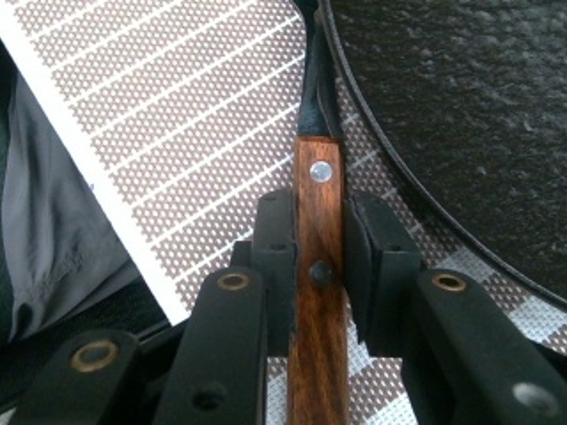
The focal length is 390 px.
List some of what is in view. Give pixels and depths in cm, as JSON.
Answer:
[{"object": "wooden-handled utensil", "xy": [319, 231], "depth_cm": 9.1}]

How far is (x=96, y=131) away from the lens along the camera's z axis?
116mm

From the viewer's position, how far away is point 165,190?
4.49 inches

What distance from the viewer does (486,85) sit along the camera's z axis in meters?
0.11

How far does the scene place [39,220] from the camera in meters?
0.22

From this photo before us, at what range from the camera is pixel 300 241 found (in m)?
0.09

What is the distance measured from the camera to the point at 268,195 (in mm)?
102

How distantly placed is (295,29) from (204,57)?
3.0cm

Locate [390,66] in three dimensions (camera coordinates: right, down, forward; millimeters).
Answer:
(28, -38, 100)

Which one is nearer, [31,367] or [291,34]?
[291,34]

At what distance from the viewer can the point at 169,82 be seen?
11.9 cm

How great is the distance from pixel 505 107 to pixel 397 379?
0.08m

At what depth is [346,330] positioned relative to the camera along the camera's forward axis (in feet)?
0.29

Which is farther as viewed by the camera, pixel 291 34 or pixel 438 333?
pixel 291 34

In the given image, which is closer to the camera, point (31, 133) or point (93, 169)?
point (93, 169)

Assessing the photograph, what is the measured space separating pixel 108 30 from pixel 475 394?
0.14m

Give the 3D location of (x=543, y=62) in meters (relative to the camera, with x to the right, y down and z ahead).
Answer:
(0.076, -0.044, 0.111)

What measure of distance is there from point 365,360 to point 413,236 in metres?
0.04
